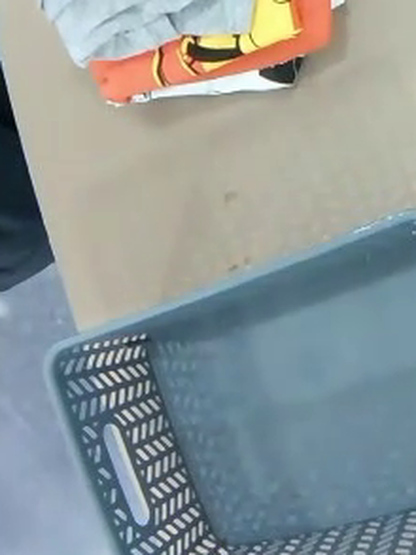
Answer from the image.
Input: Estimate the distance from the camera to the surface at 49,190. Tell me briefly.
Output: 635 millimetres or so.
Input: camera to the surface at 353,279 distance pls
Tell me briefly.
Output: Close to 511 millimetres.
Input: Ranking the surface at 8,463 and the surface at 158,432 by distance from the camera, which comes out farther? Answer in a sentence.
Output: The surface at 8,463, it's more distant.
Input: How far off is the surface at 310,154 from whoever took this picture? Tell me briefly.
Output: Estimated at 523 millimetres.
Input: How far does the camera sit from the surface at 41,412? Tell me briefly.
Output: Around 1790 millimetres.
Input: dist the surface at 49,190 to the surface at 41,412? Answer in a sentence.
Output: It's about 1274 millimetres.
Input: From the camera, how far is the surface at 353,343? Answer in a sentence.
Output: The camera is 518 millimetres from the surface at 353,343.
